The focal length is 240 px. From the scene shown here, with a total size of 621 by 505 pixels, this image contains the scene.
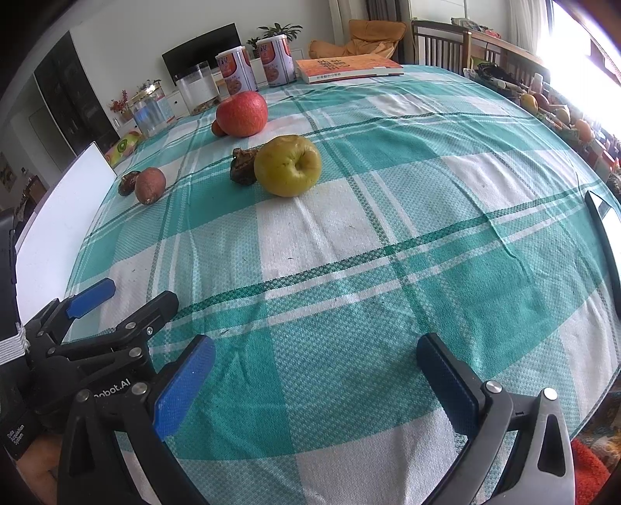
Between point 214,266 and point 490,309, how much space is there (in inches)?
7.04

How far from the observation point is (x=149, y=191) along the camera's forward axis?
7.94 inches

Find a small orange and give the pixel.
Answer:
[217,128]

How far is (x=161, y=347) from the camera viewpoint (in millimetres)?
130

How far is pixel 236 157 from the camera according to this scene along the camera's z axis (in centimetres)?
19.1

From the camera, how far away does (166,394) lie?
0.201 ft

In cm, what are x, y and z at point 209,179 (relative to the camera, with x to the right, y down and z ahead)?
(-11.0, -9.2, 22.3)

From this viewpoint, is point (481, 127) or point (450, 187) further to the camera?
point (481, 127)

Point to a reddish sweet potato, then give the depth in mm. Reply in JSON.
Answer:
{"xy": [149, 186], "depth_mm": 202}

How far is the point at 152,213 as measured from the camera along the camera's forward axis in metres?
0.215

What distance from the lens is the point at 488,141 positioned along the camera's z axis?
0.194 m

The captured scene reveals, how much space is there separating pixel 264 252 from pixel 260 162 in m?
0.067

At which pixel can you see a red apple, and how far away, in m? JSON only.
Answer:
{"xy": [242, 114], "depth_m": 0.229}

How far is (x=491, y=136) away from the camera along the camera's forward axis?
0.200 meters

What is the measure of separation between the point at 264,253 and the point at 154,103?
1.670 feet

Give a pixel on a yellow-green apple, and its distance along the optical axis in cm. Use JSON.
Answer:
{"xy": [287, 165], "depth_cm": 15.2}

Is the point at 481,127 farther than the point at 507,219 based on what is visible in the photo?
Yes

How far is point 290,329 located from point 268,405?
0.043 metres

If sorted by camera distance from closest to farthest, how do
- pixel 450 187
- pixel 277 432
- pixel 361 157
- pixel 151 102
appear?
1. pixel 277 432
2. pixel 450 187
3. pixel 361 157
4. pixel 151 102

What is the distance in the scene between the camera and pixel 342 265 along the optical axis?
14.2 cm

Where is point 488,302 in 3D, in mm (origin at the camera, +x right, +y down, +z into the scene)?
(101, 20, 111)
